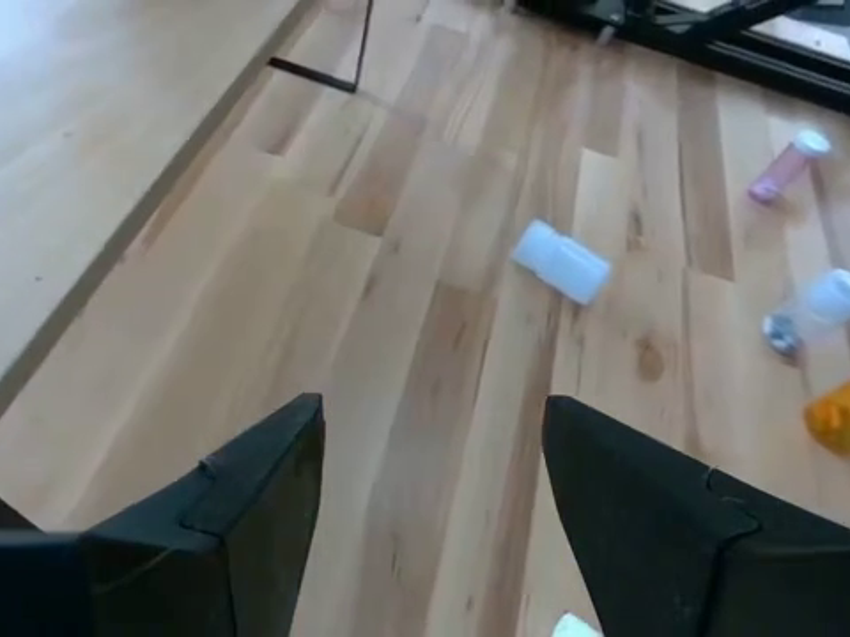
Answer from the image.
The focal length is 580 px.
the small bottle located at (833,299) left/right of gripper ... right
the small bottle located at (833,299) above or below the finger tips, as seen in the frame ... above
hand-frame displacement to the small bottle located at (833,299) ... right by 274 mm / down by 56 mm / forward by 256 mm
